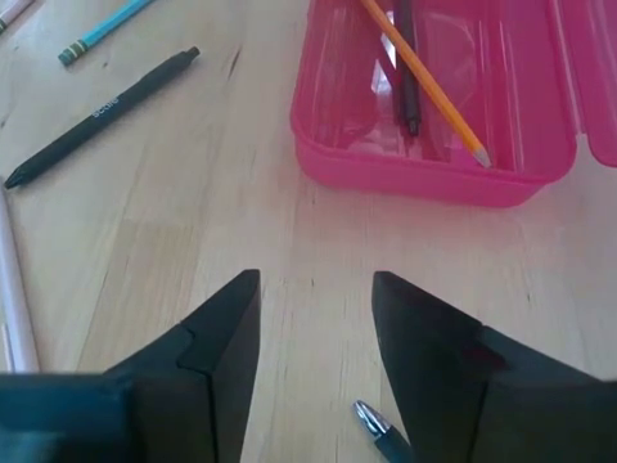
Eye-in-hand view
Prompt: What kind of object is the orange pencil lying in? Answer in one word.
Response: Box

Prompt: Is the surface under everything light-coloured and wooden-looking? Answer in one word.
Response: Yes

Prompt: Which has more distance from the camera: the spot at pixel (x=181, y=23) or the spot at pixel (x=388, y=201)?
Response: spot at pixel (x=181, y=23)

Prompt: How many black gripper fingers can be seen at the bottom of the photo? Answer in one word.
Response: Two

Prompt: Now determine: the spot at pixel (x=268, y=153) or the spot at pixel (x=130, y=41), which is farther from the camera?
Response: spot at pixel (x=130, y=41)

Prompt: The orange pencil seen at (x=424, y=71): more than 480 mm from the lens or not?
Response: No.

